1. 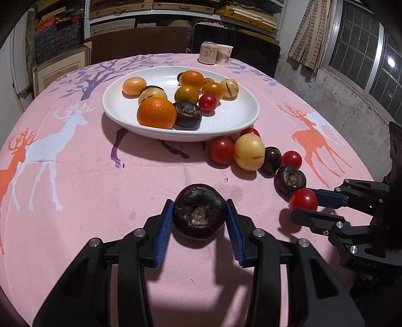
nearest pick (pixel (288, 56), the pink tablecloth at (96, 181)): The pink tablecloth at (96, 181)
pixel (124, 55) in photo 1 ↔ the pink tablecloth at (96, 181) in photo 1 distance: 131.7 centimetres
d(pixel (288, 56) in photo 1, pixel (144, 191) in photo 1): 194.3 centimetres
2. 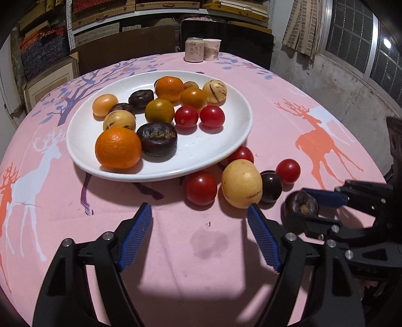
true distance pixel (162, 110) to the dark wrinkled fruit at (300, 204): 17.8 centimetres
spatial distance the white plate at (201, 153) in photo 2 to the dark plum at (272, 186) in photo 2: 8.1 centimetres
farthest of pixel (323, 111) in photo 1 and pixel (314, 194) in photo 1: Pixel (323, 111) in photo 1
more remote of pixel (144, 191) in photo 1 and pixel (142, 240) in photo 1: Pixel (144, 191) in photo 1
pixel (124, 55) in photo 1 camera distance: 92.7 centimetres
